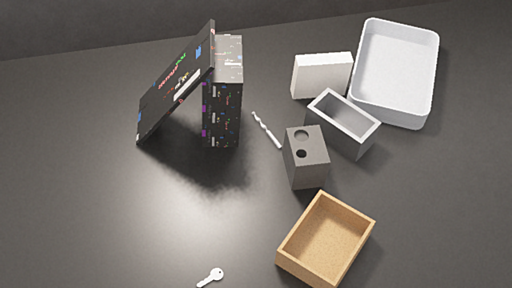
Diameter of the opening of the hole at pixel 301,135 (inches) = 1.0
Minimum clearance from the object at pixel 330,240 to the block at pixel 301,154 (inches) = 1.2
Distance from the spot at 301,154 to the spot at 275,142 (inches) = 3.3
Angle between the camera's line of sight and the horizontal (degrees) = 54
